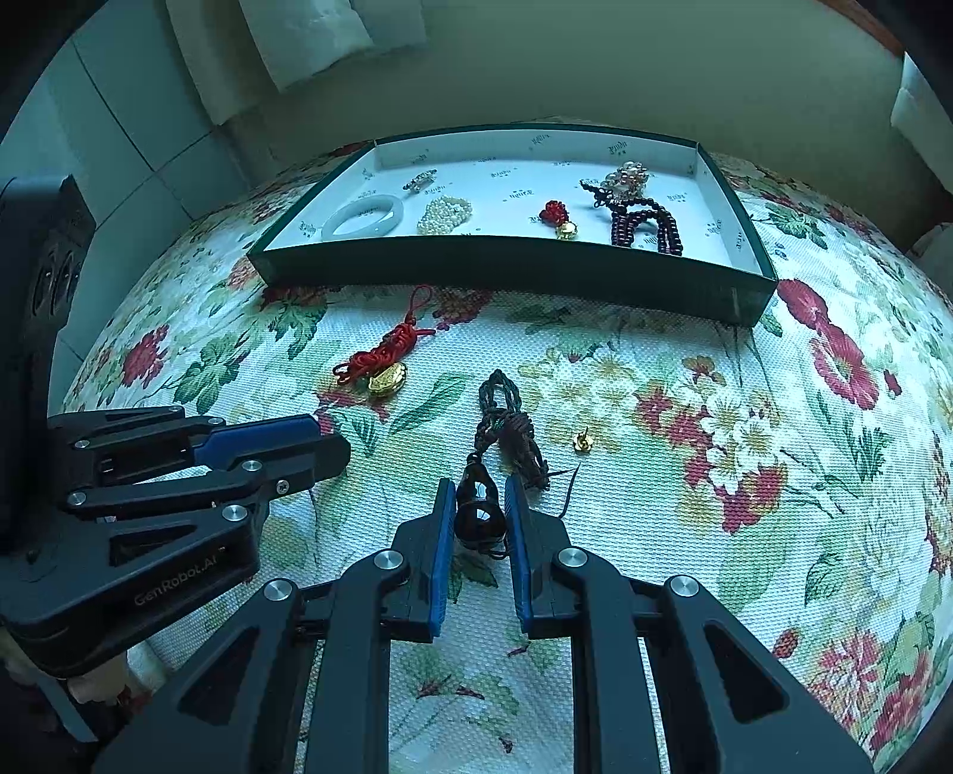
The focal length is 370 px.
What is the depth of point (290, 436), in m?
0.142
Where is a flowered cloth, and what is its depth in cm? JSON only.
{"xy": [775, 463], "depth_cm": 11.8}
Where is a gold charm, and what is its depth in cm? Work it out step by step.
Position in the image: (382, 385)
Edge pixels: (370, 392), (406, 370)
Apparent size = √((406 - 370)² + (392 - 370)²) = 42 px
True size ≈ 2.0 cm
Distance from the camera = focal length · true size / apparent size = 370 · 2.0 / 42 = 17.6 cm
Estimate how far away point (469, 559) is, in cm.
12.3
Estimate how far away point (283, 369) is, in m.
0.189
